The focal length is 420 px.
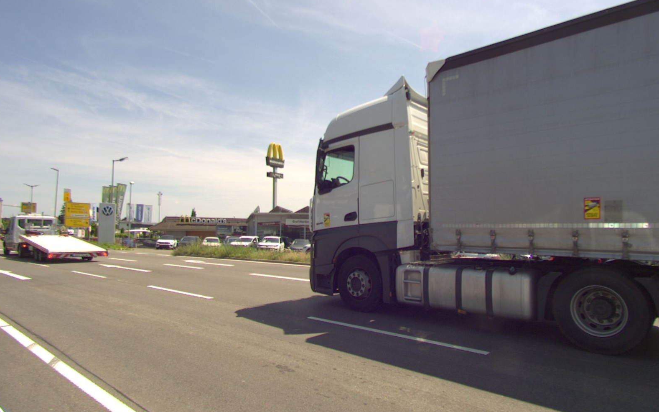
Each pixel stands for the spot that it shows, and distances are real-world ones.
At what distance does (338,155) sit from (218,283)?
18.4ft

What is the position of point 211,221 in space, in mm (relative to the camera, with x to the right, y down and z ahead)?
(-16319, 2136, 58310)

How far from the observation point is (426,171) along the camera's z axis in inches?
252

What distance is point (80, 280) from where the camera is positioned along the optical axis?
40.1 ft

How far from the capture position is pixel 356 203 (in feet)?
24.1

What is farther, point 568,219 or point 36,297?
point 36,297

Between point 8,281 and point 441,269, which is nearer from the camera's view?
point 441,269

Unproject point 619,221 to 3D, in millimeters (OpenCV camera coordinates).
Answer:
(3290, 171, 4610)

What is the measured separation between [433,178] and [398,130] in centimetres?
104

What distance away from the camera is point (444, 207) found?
6.14m

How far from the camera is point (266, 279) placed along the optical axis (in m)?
12.5

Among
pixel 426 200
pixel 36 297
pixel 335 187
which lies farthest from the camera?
pixel 36 297

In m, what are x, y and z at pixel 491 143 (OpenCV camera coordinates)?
(3.19, -1.20, 8.16)

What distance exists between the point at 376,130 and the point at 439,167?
1440 mm

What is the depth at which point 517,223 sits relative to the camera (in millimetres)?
5397

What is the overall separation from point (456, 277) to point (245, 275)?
29.6 ft

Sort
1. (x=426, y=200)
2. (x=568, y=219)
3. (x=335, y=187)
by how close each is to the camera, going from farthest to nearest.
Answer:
(x=335, y=187) → (x=426, y=200) → (x=568, y=219)

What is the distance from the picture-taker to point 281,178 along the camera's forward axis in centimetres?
5711

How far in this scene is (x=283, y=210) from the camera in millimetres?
39424

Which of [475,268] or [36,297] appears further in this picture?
[36,297]

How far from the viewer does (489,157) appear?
805cm

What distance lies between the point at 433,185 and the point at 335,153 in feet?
6.79

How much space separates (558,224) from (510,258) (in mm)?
2112
